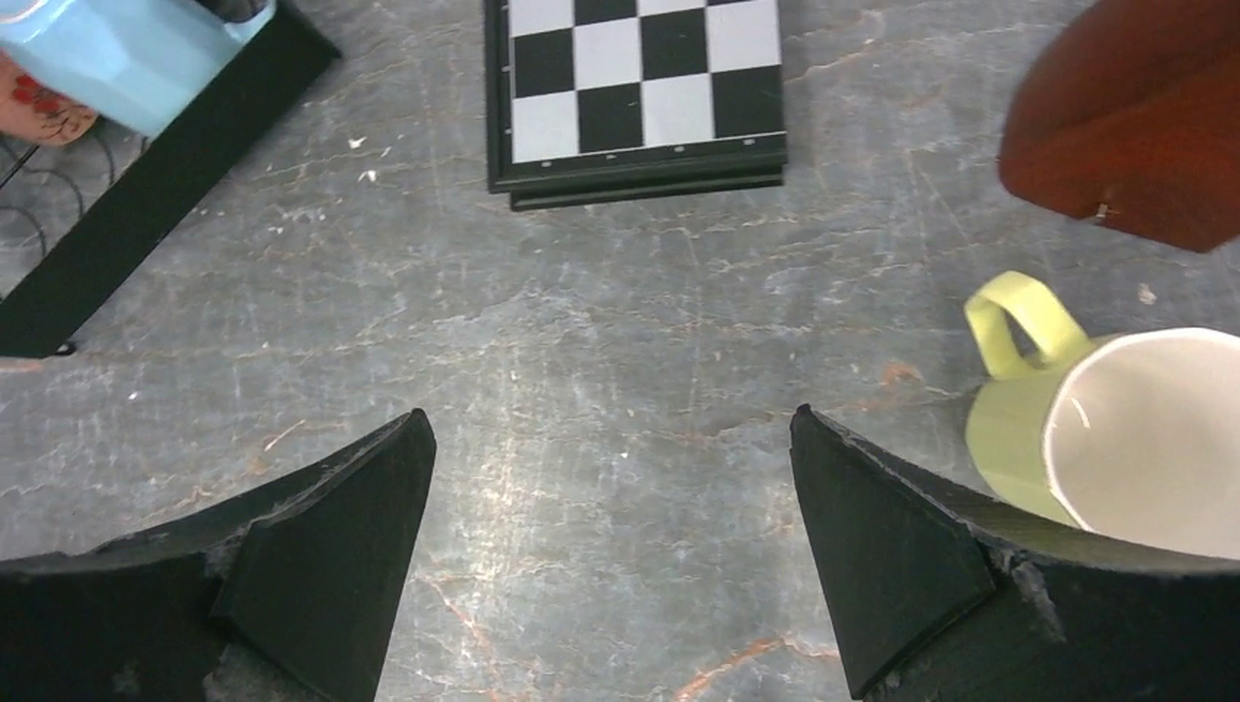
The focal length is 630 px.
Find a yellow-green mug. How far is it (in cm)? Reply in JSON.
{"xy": [1100, 435], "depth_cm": 30.8}
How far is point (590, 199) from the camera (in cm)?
36.5
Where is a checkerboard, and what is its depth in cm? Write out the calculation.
Position in the image: (635, 101)
Edge pixels: (488, 102), (782, 96)
Size in the image = √((782 - 488)² + (102 - 96)²) = 294 px
Physical size ≈ 15.6 cm
Distance from the camera = focal length × physical size / size in the image = 630 × 15.6 / 294 = 33.4 cm
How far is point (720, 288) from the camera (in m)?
0.35
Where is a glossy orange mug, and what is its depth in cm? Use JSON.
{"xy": [44, 117], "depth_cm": 38.9}
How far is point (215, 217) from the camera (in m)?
0.42
